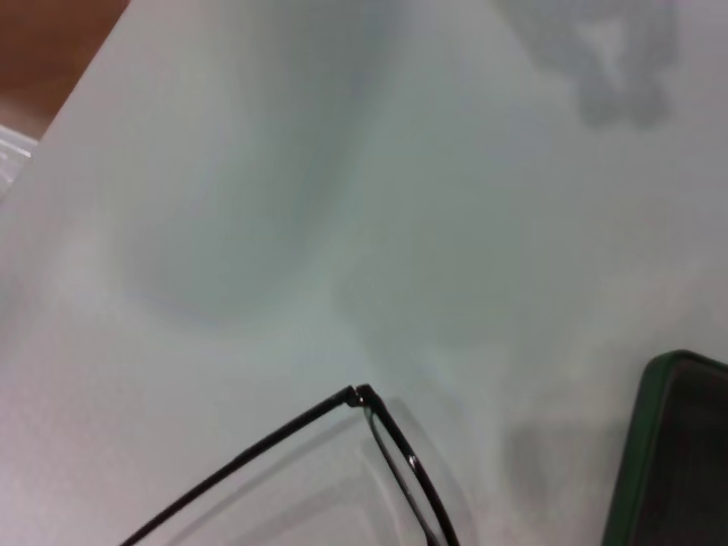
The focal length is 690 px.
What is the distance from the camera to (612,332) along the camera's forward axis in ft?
0.922

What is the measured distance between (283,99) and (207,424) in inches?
5.21

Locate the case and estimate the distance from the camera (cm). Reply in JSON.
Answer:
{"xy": [637, 455], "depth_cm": 25.9}

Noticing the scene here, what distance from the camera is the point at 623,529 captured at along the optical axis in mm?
249

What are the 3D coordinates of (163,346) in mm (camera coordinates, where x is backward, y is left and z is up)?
(-252, 76, -26)

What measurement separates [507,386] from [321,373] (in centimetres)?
7.3

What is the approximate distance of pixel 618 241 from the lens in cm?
29.2

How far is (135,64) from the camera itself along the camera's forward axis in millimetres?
277

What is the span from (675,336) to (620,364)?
0.027 metres

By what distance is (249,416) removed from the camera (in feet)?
0.824

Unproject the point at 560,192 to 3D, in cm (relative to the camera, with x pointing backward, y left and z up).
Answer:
(-29.3, -8.0, 3.5)

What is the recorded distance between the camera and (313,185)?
27.6cm

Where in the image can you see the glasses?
(362, 399)

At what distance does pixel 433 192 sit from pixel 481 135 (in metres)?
0.034

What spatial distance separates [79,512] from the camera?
0.236 meters

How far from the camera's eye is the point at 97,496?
0.780 ft
